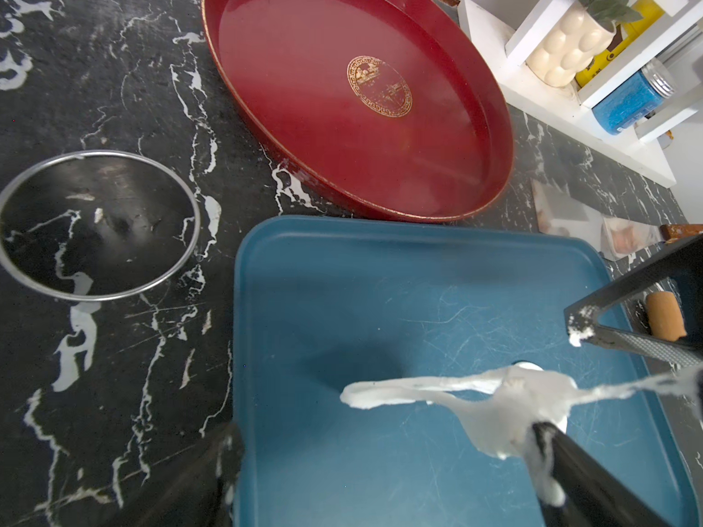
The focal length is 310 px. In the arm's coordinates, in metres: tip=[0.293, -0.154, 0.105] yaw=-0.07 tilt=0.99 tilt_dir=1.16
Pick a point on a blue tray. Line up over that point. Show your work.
Blue tray: at (362, 300)
Where the gripper would land: (311, 429)
Error right in the image ≈ 0.027 m
Error up in the image ≈ 0.075 m
Image right, in the arm's axes = (cos(yaw), sin(yaw)) = (cos(-0.07), sin(-0.07)) = (0.998, -0.070)
Image up, in the arm's axes = (-sin(yaw), cos(yaw)) = (0.070, 0.998)
Move = error right × image right + error up × image up = 0.027 × (0.998, -0.070) + 0.075 × (0.070, 0.998) = (0.032, 0.073) m
Target = tip + move = (0.293, -0.154) + (0.032, 0.073) = (0.325, -0.081) m
Length of the move = √(0.032² + 0.073²) = 0.080 m
Lined up before moving (within 0.02 m)? 0.080 ≥ 0.02, so no
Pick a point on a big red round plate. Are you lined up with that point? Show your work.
Big red round plate: at (362, 84)
Where the gripper would land: (311, 429)
Error right in the image ≈ 0.018 m
Error up in the image ≈ 0.276 m
Image right, in the arm's axes = (cos(yaw), sin(yaw)) = (cos(-0.07), sin(-0.07)) = (0.998, -0.070)
Image up, in the arm's axes = (-sin(yaw), cos(yaw)) = (0.070, 0.998)
Move = error right × image right + error up × image up = 0.018 × (0.998, -0.070) + 0.276 × (0.070, 0.998) = (0.037, 0.274) m
Target = tip + move = (0.293, -0.154) + (0.037, 0.274) = (0.330, 0.120) m
Length of the move = √(0.037² + 0.274²) = 0.276 m
Lined up (within 0.02 m)? 0.276 ≥ 0.02, so no
